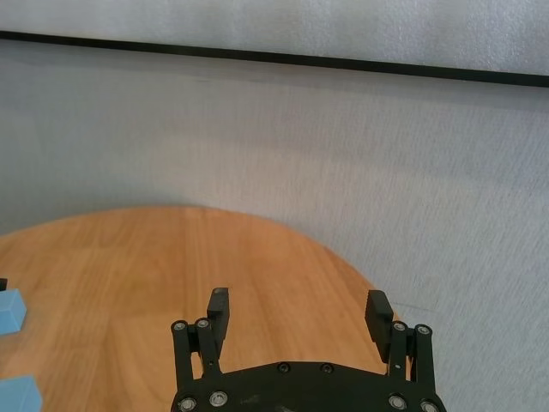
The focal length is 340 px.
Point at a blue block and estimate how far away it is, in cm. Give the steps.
Location: (12, 305)
Edge pixels: (13, 289), (13, 331)
Size in pixels = 331 - 289 = 42 px
True size: about 4.1 cm
Depth = focal length * true size / size in pixels = 340 * 4.1 / 42 = 33.2 cm
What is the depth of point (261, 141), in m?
0.497
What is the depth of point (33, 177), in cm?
65.8
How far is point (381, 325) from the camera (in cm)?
14.4
